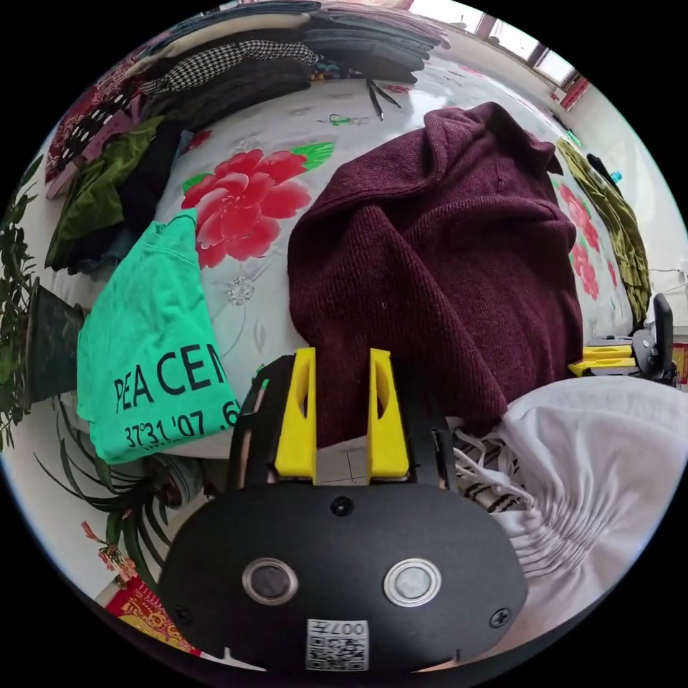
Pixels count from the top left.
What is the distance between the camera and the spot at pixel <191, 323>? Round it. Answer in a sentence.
The distance from the camera to the spot at pixel <191, 323> is 0.16 m.
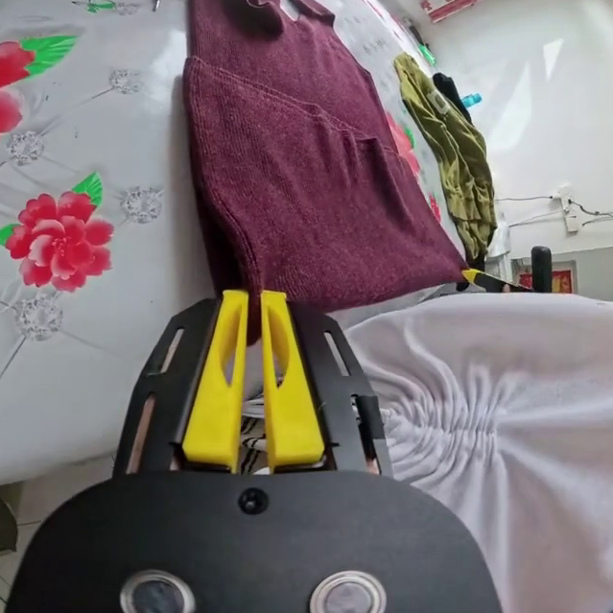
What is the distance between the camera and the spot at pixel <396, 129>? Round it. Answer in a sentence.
The distance from the camera to the spot at pixel <396, 129> is 0.56 m.
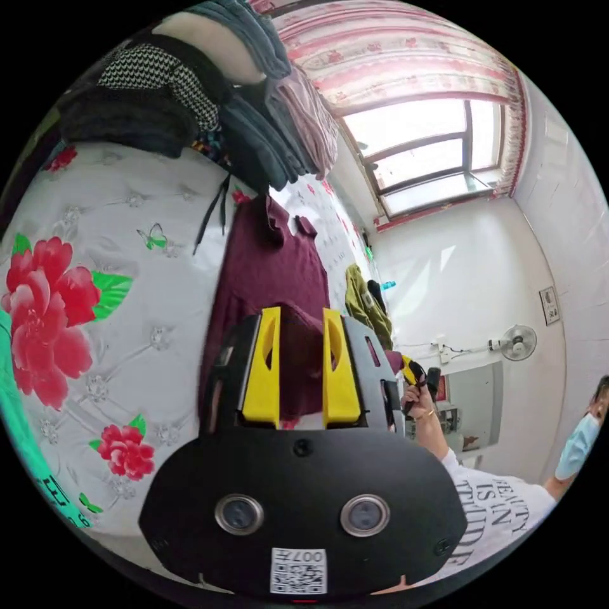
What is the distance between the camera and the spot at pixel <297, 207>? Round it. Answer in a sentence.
The distance from the camera to the spot at pixel <297, 207> is 0.70 m.
